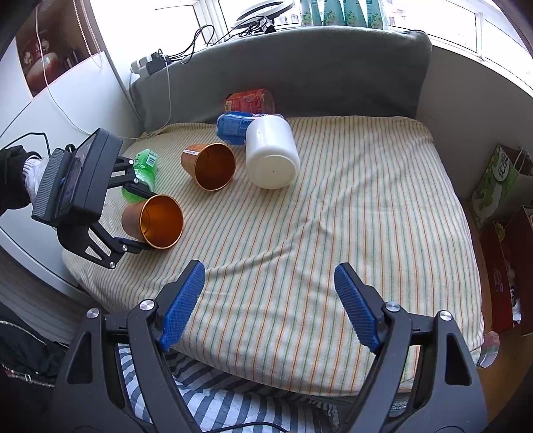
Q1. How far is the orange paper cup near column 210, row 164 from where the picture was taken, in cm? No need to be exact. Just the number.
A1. 32

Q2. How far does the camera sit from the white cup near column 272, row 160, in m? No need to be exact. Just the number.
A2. 0.24

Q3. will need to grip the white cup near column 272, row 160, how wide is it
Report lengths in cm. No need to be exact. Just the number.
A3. 6

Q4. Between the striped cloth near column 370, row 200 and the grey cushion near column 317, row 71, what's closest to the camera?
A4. striped cloth

